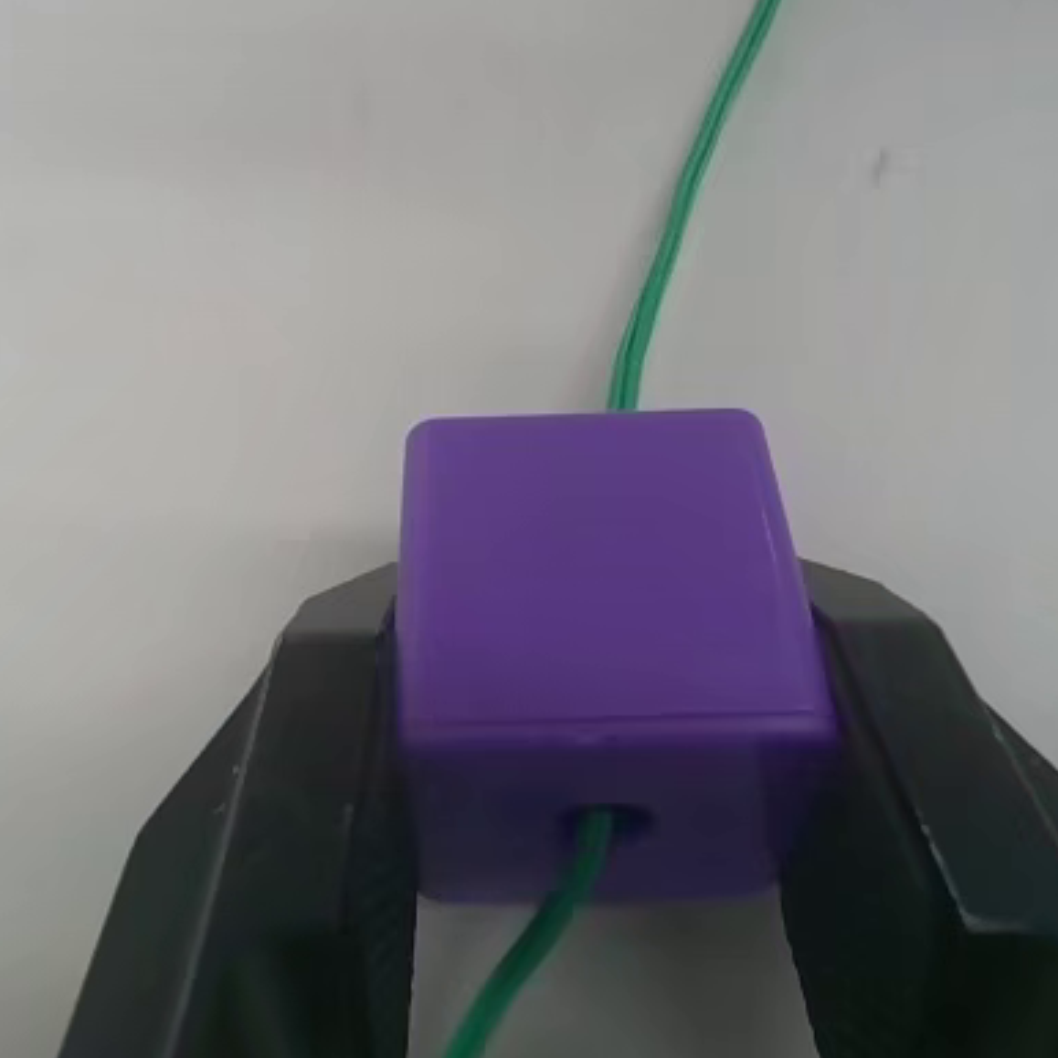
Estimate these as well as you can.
The z-distance from the camera to the purple block is 3 inches.
The width of the purple block is 1 inch.
